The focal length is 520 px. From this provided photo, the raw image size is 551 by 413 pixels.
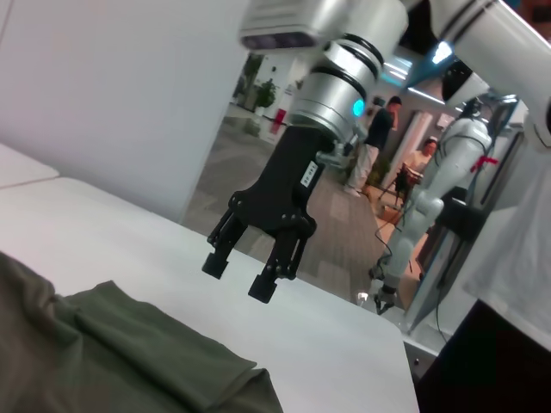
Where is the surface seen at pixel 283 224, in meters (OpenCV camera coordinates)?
(0.011, 0.012, 0.423)

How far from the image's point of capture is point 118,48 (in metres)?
0.844

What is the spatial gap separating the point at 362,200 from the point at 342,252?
106.20 inches

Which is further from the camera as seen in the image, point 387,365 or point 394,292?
point 394,292

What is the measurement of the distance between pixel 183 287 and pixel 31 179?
31.4 centimetres

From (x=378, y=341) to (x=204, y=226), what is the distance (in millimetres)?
2471

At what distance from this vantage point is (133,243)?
2.300 feet

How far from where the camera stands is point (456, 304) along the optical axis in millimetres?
2125

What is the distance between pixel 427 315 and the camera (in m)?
2.196

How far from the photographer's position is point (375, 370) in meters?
0.624

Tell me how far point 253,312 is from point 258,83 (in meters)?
6.396

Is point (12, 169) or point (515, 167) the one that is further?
point (515, 167)

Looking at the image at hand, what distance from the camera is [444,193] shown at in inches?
75.90

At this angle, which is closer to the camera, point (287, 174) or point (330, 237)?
point (287, 174)

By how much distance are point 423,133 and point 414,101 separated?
43.5cm

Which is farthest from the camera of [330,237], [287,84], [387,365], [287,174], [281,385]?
[287,84]

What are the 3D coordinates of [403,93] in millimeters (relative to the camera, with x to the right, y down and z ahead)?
(1719, -1509, 6806)

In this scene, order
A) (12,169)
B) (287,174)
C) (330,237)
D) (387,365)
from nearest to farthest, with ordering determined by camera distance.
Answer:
1. (287,174)
2. (387,365)
3. (12,169)
4. (330,237)

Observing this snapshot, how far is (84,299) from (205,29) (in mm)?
488

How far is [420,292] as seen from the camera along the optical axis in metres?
2.259

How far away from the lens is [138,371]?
0.437 meters

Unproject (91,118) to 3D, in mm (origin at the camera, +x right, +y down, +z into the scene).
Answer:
(-295, -152, 873)

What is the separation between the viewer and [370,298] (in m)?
2.177
